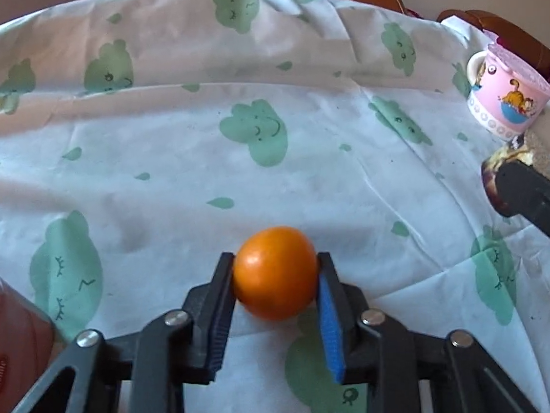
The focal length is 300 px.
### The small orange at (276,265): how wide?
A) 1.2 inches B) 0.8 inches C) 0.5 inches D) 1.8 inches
A

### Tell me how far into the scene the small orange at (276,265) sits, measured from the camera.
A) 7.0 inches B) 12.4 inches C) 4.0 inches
C

